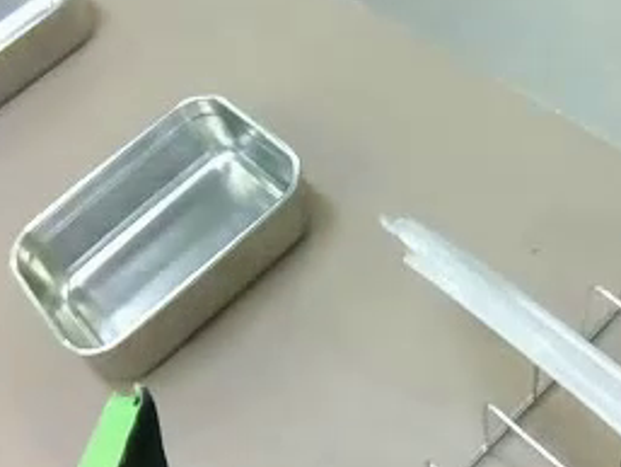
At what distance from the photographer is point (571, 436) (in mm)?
455

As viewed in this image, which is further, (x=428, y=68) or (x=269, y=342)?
(x=428, y=68)

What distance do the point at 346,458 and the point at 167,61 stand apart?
1.252 ft

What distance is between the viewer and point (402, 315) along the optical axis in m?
0.527

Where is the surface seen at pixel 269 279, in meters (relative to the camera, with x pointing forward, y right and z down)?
(0.571, -0.027, 0.030)

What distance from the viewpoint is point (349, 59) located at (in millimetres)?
659

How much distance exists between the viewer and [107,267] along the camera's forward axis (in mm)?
612

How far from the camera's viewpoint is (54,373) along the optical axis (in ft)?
1.886

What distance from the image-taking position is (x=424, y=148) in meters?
0.592

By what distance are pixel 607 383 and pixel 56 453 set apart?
0.340 metres

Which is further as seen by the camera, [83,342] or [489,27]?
[489,27]

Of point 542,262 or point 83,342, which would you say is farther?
point 83,342

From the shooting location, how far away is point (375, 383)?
50.7cm

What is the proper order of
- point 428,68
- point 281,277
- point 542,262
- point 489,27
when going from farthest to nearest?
1. point 489,27
2. point 428,68
3. point 281,277
4. point 542,262

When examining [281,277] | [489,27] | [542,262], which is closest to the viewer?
[542,262]

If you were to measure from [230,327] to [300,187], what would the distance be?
0.100 meters

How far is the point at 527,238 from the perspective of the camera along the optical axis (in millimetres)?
531

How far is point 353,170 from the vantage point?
599 mm

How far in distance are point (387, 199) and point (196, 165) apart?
147mm

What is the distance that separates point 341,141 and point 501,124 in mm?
113

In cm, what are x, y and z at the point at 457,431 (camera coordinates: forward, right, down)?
(47.6, 8.1, 11.1)

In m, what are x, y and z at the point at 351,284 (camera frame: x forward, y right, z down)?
(0.549, 0.026, 0.032)

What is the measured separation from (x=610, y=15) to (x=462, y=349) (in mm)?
1532
